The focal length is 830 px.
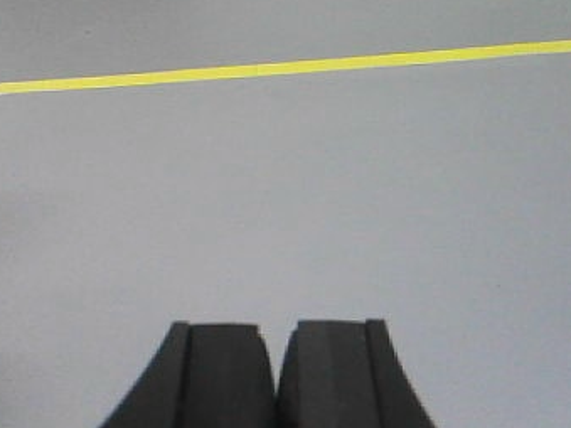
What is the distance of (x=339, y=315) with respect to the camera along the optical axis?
1.289m

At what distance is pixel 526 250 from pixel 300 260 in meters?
0.376

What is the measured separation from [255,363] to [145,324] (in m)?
1.241

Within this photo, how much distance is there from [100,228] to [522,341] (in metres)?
0.766

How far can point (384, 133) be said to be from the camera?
5.573ft

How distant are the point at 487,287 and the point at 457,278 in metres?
0.050

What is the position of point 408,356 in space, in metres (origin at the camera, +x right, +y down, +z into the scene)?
(0.179, 0.207, 1.233)

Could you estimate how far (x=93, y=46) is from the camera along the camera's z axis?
6.947ft

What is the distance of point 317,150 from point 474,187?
321 millimetres

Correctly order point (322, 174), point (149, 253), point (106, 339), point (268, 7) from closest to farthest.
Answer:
point (106, 339), point (149, 253), point (322, 174), point (268, 7)

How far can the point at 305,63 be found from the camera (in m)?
1.958

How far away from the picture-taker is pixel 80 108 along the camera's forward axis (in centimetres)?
188.1

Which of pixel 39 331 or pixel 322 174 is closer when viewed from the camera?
pixel 39 331

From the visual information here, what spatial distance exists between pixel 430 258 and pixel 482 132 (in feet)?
1.283

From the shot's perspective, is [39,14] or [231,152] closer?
[231,152]

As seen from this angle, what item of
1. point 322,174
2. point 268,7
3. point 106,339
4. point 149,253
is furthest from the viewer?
point 268,7

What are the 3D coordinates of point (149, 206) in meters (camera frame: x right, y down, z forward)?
(-0.259, -0.015, 1.578)

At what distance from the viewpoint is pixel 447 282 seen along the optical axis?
1.360 metres

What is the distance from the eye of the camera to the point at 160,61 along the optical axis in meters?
2.020

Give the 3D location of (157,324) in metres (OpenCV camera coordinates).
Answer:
(-0.204, 0.175, 1.336)

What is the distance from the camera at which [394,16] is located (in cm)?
210.0

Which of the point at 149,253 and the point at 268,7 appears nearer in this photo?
the point at 149,253

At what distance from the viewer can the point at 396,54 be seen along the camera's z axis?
1.951 metres
